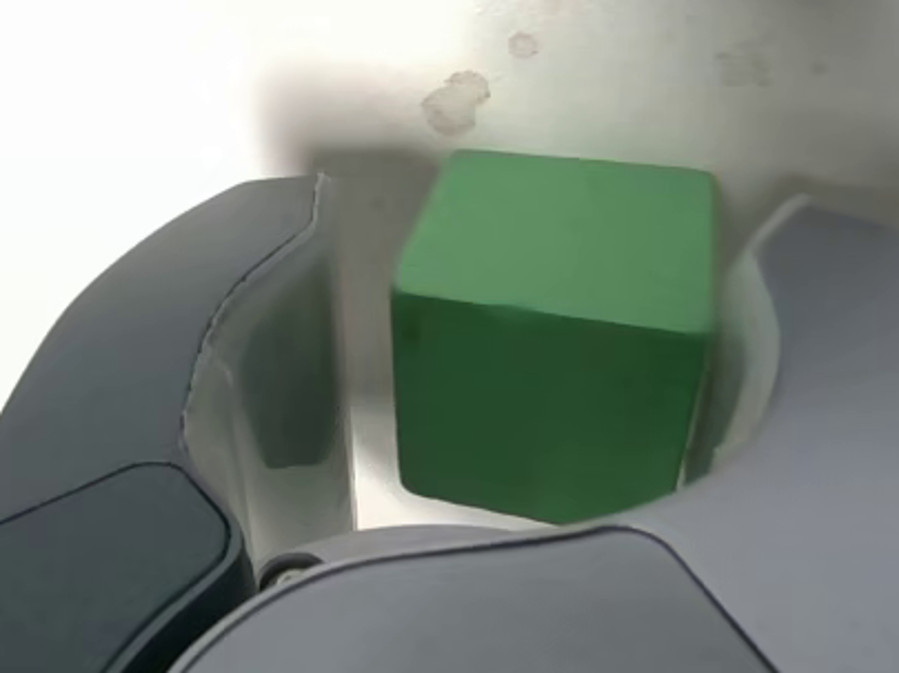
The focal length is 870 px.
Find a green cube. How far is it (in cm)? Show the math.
Pixel: (556, 280)
Opposite edges: (393, 327), (709, 353)
Apparent size = sqrt((709 - 393)**2 + (353 - 327)**2) = 317 px
Physical size ~ 3.9 cm
Distance = focal length * physical size / apparent size = 870 * 3.9 / 317 = 10.7 cm
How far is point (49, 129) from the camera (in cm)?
17.0
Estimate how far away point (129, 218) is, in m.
0.18
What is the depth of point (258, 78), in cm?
14.7
